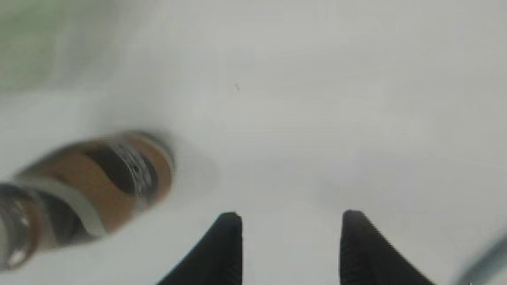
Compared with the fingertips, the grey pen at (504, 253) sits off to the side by 14.2 cm to the right.
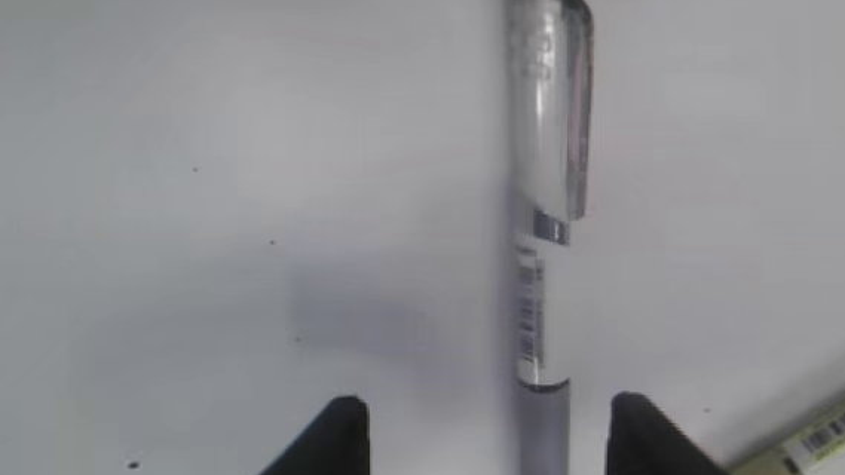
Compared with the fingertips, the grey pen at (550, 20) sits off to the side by 1.1 cm to the right.
